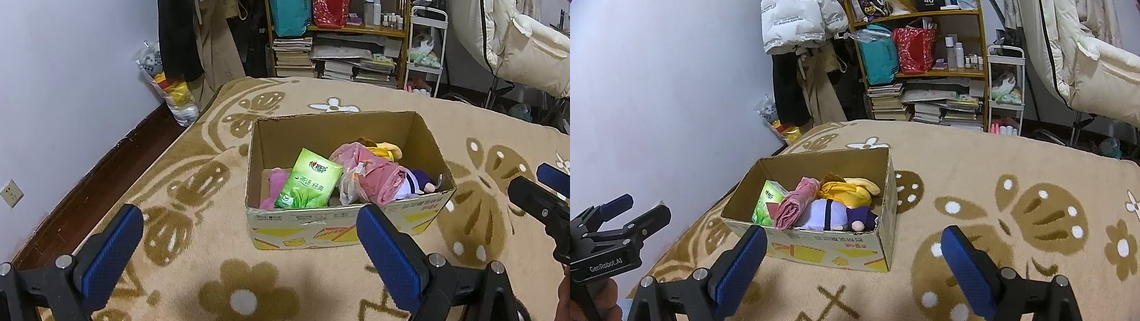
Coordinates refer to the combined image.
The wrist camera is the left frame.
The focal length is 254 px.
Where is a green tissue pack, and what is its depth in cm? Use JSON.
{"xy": [308, 181], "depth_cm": 27.5}
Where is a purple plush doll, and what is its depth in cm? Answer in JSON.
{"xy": [423, 183], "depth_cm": 24.5}
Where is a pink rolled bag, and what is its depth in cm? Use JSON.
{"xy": [371, 173], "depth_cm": 22.7}
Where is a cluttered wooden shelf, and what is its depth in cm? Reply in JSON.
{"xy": [336, 0], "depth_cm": 101.1}
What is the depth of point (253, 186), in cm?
29.8
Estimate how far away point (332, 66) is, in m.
1.22
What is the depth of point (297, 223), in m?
0.25
